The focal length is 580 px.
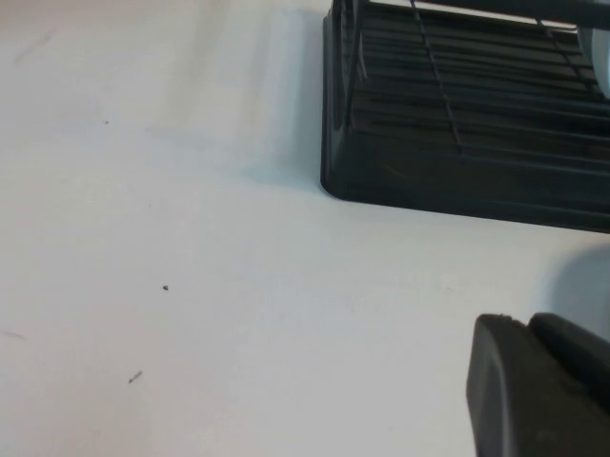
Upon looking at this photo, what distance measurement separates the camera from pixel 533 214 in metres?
0.370

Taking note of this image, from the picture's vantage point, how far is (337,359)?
0.278 metres

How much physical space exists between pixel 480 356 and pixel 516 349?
0.51 inches

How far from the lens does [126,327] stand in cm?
28.5

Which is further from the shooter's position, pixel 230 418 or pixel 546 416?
pixel 230 418

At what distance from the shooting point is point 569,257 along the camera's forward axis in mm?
346

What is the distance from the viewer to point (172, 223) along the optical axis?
347 millimetres

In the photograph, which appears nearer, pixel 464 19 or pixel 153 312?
pixel 153 312

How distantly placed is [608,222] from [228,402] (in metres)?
0.266

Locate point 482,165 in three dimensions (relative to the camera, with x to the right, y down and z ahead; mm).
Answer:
(112, -43, 355)

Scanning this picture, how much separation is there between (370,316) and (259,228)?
9.0cm

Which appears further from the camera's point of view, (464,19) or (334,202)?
(464,19)

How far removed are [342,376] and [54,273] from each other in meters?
0.162

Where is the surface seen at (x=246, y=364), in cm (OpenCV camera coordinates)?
(-2.5, 6.1, 27.3)

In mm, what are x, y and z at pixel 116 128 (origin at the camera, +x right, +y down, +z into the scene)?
(-133, -79, 423)

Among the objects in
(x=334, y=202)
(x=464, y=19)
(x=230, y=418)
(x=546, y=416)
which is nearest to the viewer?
(x=546, y=416)

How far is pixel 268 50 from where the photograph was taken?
0.541 metres

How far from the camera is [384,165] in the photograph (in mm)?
360

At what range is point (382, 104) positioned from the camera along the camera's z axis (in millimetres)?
442

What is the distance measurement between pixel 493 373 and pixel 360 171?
10.66 inches

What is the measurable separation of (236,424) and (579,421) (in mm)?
192

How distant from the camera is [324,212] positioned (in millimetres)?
365

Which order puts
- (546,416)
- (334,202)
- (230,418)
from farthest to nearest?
(334,202) > (230,418) > (546,416)
